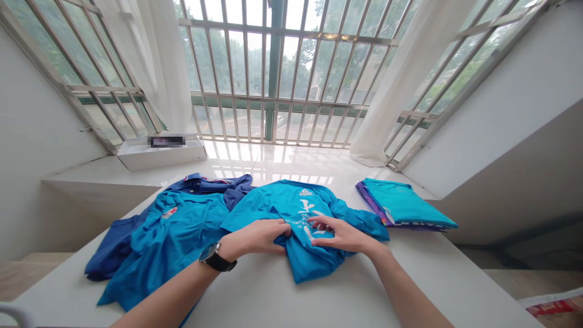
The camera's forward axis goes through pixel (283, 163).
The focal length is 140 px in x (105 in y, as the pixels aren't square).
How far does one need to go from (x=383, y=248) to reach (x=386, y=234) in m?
0.119

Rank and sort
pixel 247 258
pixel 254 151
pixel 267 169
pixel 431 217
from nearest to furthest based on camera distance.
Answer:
pixel 247 258, pixel 431 217, pixel 254 151, pixel 267 169

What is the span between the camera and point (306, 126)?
109.1 centimetres

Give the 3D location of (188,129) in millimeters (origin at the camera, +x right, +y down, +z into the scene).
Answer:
(-707, -336, 1046)

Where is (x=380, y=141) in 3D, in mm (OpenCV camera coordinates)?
(654, -192, 950)

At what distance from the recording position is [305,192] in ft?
1.771

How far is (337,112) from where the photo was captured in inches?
40.07

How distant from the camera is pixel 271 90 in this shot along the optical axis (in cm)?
95.6

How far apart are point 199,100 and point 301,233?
1.265 m

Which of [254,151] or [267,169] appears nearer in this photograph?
[254,151]

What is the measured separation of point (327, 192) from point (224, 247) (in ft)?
1.240

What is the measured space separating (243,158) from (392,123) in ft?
3.892

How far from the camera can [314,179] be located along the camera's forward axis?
4.929ft

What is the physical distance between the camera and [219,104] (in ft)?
3.240

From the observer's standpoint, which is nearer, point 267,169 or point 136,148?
point 136,148

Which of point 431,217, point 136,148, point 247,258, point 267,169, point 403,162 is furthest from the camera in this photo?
point 267,169

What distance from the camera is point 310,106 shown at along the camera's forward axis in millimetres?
991

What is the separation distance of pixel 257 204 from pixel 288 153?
0.881 meters

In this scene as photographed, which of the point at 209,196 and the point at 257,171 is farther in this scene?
the point at 257,171

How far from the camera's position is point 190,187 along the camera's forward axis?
488mm

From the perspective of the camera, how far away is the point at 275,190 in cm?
53.0

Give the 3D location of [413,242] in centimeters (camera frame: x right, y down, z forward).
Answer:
(34.4, 27.8, 37.4)

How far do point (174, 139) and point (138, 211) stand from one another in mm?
734
